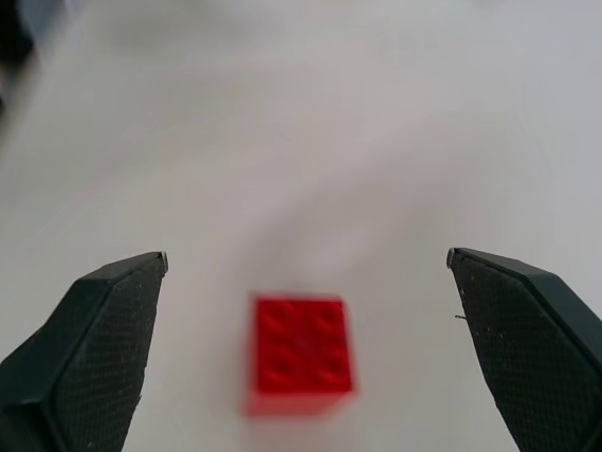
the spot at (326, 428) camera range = 0.14 metres
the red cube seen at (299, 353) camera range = 0.13 metres
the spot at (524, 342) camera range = 0.07 metres
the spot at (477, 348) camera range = 0.09 metres
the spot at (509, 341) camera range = 0.08 metres
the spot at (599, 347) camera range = 0.06 metres
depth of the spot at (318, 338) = 0.13 metres
